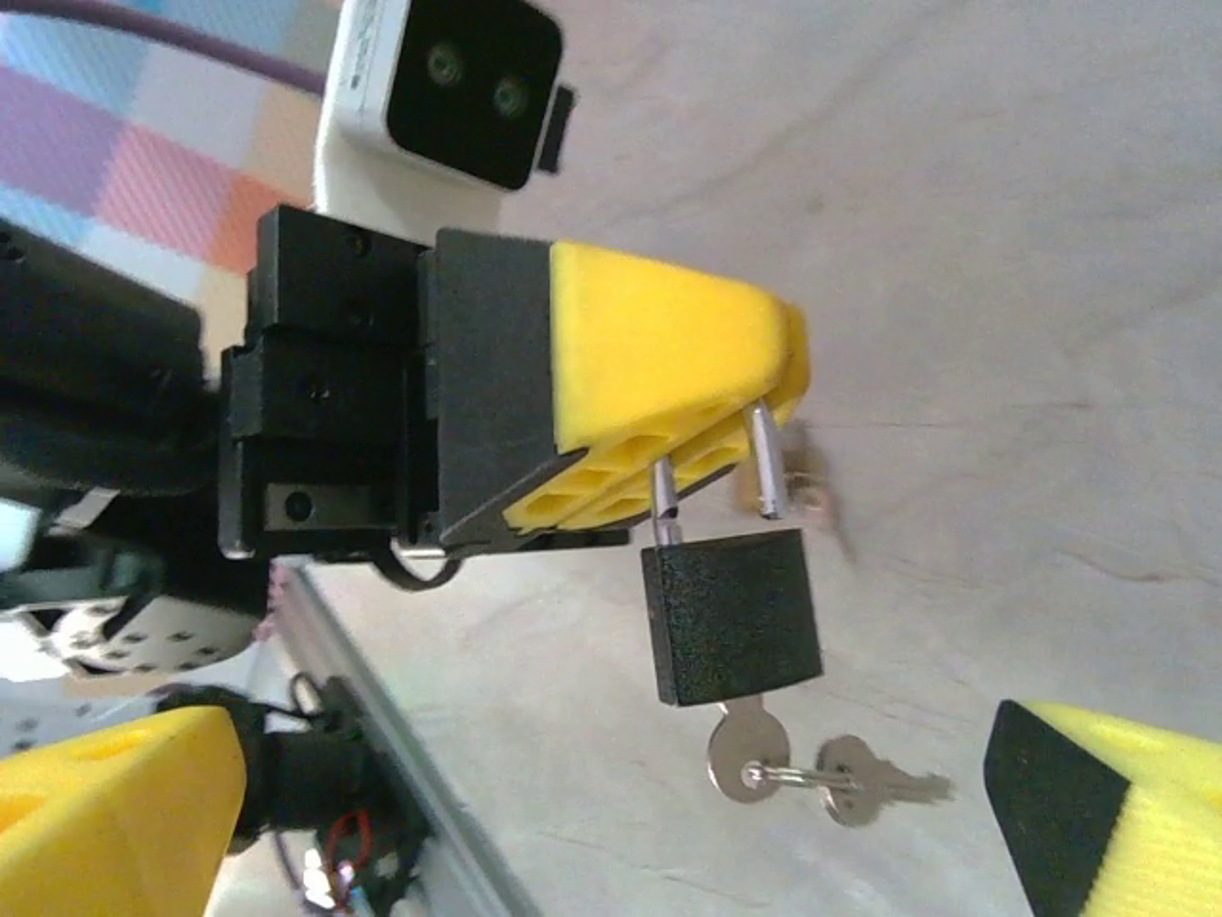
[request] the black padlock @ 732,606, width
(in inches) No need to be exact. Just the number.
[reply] 1
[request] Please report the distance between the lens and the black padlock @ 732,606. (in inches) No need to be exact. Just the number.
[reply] 5
